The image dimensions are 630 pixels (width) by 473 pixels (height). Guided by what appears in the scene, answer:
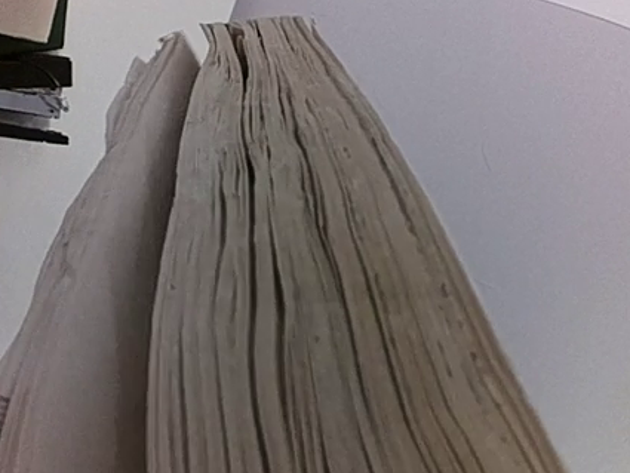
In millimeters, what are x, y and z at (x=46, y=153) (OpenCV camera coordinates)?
(-230, -74, 390)

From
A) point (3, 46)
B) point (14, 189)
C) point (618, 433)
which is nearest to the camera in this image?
point (3, 46)

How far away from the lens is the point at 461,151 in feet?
2.006

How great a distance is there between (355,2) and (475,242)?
36.3cm

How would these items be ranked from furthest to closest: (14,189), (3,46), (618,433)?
(618,433) > (14,189) > (3,46)

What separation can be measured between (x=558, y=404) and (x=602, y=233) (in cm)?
22.7

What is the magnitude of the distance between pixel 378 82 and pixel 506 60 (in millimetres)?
172

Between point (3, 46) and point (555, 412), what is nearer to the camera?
point (3, 46)

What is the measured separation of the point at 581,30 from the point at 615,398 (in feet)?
1.628

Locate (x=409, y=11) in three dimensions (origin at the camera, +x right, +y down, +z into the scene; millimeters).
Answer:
(125, -307, 631)

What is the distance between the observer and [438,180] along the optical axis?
2.021ft

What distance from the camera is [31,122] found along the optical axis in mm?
341

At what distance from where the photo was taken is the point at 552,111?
59.0 cm

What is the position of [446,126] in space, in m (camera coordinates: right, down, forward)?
(0.166, -0.141, 0.616)

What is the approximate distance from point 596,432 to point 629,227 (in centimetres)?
27.3

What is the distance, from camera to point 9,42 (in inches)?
11.71

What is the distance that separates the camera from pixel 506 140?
601 millimetres

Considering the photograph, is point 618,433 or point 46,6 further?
point 618,433

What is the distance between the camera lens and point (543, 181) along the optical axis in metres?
0.589

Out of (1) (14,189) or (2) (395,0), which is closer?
(1) (14,189)

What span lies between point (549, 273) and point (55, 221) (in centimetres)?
55.8

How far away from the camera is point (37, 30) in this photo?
0.992 ft

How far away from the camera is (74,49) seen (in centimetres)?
38.4
